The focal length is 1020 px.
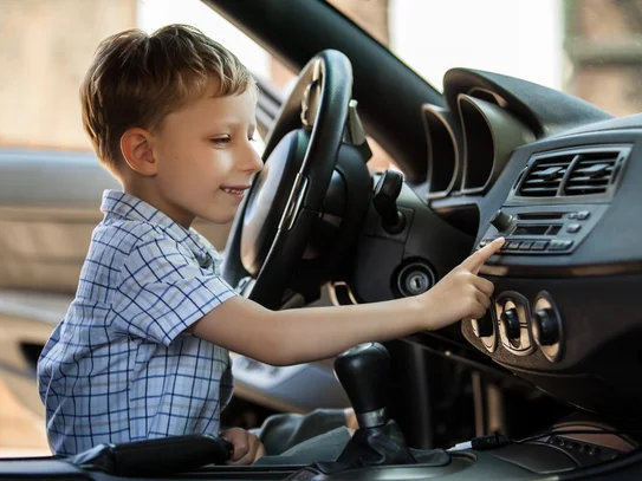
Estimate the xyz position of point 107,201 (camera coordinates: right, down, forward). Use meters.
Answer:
(-0.25, -0.05, 1.19)

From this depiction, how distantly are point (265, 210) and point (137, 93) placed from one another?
30 cm

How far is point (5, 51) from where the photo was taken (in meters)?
3.34

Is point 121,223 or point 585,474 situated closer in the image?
point 585,474

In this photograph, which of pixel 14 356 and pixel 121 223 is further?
pixel 14 356

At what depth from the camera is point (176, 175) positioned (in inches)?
44.8

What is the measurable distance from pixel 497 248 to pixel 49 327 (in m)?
1.89

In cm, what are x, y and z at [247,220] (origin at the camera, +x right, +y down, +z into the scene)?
(-11, -3, 150)

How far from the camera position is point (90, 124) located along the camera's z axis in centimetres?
124

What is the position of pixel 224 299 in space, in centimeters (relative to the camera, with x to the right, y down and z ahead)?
(-10, 6, 106)

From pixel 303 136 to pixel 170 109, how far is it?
1.01ft

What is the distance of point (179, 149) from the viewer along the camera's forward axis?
1127mm

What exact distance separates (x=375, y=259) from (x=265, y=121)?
973 millimetres

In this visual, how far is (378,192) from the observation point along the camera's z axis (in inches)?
50.7

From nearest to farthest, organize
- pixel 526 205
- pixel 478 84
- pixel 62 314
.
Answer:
pixel 526 205 → pixel 478 84 → pixel 62 314

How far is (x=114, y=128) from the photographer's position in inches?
46.6

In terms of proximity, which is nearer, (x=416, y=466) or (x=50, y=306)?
(x=416, y=466)

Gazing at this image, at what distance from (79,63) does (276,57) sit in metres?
1.55

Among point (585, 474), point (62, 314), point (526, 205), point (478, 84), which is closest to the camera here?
point (585, 474)

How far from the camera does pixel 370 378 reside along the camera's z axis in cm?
97

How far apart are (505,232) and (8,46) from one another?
8.62 feet

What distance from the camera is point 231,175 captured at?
44.6 inches

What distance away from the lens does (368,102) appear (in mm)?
1632
